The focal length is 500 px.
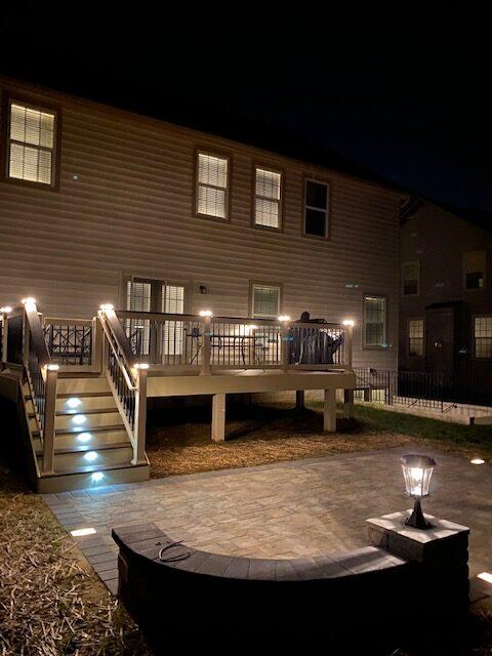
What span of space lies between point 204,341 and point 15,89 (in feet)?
21.7

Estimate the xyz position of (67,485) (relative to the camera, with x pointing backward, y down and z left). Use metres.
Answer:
(-6.37, 1.99, 2.27)

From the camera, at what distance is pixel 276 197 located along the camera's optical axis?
14023mm

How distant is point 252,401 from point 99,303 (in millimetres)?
4974

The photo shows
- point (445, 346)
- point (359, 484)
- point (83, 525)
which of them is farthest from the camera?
point (445, 346)

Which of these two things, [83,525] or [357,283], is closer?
[83,525]

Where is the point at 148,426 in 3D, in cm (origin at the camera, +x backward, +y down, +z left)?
(-1036, 204, 202)

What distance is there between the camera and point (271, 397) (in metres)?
14.1

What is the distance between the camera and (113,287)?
11.5 metres

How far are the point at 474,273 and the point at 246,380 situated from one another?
54.1 feet

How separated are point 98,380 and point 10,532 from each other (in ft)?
11.7

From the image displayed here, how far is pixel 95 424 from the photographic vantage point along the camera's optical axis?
751 cm

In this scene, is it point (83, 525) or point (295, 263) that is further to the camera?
point (295, 263)

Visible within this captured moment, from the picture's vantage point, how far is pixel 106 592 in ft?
12.3

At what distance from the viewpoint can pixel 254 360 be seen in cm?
1218

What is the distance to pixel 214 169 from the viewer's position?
1300 cm

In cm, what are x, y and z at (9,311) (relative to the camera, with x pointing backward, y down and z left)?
(-881, -30, 414)

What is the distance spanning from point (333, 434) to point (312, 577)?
769 centimetres

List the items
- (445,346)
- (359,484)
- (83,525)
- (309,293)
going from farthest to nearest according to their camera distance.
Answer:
(445,346), (309,293), (359,484), (83,525)

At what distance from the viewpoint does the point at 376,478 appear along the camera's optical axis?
727 cm

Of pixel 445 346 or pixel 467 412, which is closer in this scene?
pixel 467 412

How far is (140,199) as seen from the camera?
11.9 metres

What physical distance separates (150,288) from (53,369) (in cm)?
594
